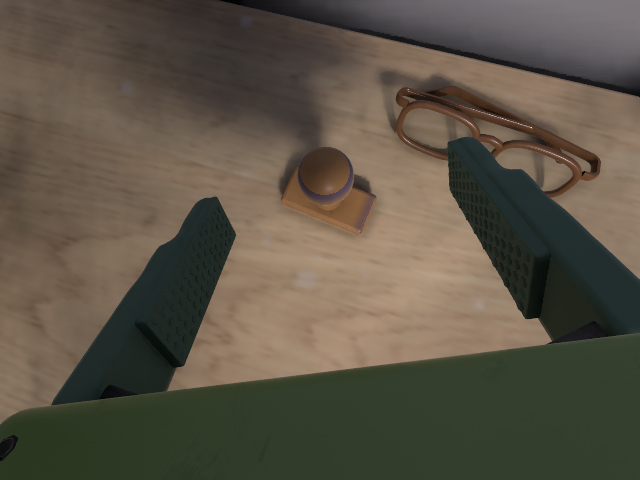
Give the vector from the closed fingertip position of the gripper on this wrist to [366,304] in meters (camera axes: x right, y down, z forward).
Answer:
(0.028, 0.066, 0.090)

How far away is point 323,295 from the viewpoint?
0.237m

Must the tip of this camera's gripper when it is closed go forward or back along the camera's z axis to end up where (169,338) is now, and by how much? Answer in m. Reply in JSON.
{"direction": "back", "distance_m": 0.047}

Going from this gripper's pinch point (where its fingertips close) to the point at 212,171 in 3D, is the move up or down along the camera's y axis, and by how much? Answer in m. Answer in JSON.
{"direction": "up", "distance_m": 0.031}

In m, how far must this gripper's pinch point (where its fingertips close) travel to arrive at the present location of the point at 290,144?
0.125

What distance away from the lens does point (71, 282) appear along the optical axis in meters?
0.249

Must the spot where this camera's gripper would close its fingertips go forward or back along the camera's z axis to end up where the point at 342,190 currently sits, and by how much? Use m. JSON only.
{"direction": "forward", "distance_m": 0.032}

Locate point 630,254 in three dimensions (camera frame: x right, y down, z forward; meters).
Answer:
(0.213, 0.010, 0.230)

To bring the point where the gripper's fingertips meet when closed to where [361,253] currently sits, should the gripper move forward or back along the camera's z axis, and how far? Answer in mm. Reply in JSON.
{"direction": "forward", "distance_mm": 95}

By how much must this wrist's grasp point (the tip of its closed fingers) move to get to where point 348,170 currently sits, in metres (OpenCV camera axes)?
(0.010, -0.016, 0.031)

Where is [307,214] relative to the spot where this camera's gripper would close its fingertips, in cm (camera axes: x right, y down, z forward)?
(-1.4, 0.3, 9.0)

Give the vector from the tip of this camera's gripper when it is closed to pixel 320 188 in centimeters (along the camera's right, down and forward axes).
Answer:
(-0.4, -0.6, 2.9)

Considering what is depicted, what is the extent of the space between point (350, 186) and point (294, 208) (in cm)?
6.3

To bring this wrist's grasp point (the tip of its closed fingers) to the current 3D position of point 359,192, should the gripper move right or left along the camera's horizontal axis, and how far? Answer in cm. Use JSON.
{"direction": "right", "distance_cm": 2.2}

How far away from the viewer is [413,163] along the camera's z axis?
0.248 meters

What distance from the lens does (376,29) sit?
28.7 centimetres

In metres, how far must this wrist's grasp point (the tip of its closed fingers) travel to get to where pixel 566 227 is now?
0.088

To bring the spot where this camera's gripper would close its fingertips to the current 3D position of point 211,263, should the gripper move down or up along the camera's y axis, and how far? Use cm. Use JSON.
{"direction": "down", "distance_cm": 3.0}

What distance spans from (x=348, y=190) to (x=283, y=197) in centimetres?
6.5

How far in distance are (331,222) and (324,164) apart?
0.065 meters
